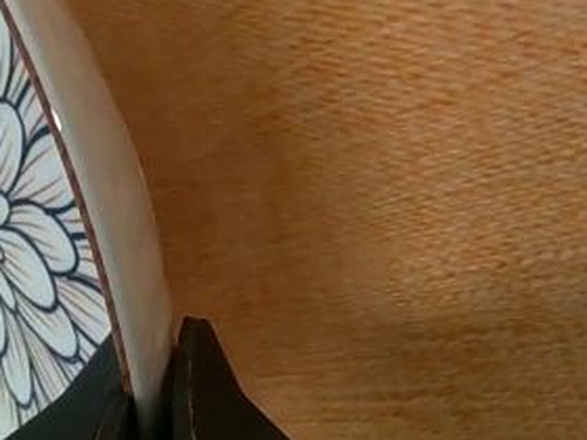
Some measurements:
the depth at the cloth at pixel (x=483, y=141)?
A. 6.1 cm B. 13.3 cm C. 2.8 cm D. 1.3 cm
B
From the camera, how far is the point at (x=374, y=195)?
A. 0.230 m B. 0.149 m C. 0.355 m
B
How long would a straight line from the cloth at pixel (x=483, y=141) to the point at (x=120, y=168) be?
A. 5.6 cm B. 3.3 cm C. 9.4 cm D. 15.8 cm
A
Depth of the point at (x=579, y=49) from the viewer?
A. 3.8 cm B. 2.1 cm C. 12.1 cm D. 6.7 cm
C
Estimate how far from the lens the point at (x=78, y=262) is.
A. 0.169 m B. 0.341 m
A
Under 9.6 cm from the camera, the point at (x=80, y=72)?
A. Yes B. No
B
